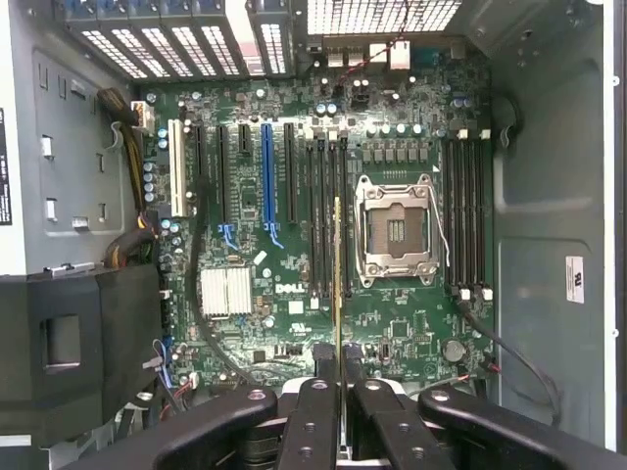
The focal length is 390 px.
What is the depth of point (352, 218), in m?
0.355
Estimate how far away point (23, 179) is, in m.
0.214
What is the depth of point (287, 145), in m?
0.350
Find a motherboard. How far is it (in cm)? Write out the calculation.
Location: (349, 229)
Endpoints: (160, 224), (491, 213)
Apparent span = sqrt((491 - 160)^2 + (224 - 213)^2) = 331 px
Real span: about 30.3 cm
Depth = focal length * real span / apparent span = 390 * 30.3 / 331 = 35.7 cm
